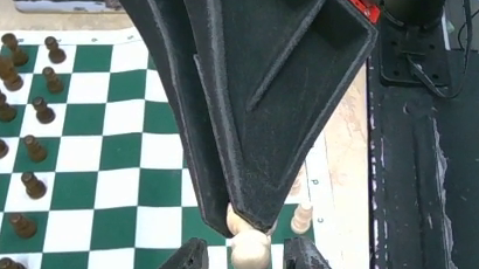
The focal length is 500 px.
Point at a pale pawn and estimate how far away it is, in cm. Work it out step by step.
Location: (251, 242)
Edge pixels: (231, 253), (270, 253)
Size in pixels = 270 - 231 = 39 px
True size ≈ 1.1 cm
Distance from the camera = focal length · true size / size in pixels = 500 · 1.1 / 39 = 14.1 cm
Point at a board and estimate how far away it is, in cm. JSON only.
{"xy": [115, 213], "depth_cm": 42.1}
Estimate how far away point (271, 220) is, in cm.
14.9
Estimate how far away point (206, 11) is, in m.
0.15
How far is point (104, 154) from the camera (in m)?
0.45
